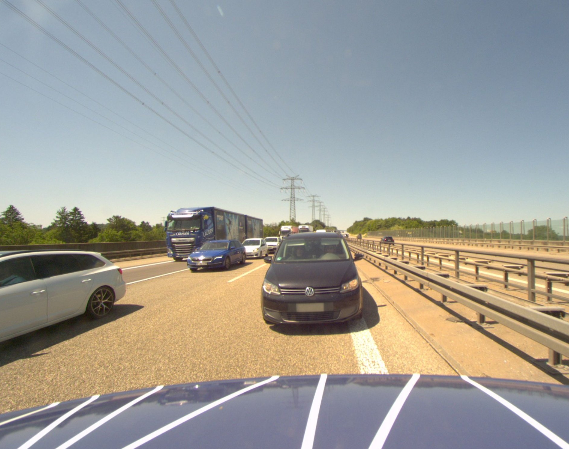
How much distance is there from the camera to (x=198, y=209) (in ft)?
66.7

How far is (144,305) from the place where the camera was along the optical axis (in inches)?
300

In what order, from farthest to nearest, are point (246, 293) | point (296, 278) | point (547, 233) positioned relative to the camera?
point (547, 233), point (246, 293), point (296, 278)

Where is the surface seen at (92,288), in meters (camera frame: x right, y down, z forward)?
(-3.64, 1.26, 5.87)

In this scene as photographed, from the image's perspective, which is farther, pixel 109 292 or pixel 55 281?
pixel 109 292

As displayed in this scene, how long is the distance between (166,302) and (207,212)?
13745mm

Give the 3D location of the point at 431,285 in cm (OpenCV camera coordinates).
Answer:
(271, 112, 463)

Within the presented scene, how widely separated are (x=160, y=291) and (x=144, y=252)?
58.3ft

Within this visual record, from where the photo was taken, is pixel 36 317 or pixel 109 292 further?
pixel 109 292

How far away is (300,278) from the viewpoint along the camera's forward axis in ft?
15.2

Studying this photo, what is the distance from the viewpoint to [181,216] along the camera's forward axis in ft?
65.0

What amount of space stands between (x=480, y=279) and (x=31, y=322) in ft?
37.7

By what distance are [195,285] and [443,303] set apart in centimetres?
853

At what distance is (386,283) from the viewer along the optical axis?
831 centimetres

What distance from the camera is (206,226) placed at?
19.7m

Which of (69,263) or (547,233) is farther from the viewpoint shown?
(547,233)

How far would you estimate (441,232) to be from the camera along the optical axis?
52.9 m

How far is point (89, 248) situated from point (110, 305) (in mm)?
18319

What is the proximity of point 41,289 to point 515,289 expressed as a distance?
10561 millimetres

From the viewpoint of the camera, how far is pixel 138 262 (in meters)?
22.0

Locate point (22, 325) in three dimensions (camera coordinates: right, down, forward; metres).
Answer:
(-3.80, 1.50, 4.61)

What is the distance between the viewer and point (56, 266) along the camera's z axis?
5.44 m

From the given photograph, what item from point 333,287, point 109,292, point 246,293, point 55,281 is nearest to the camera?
point 333,287
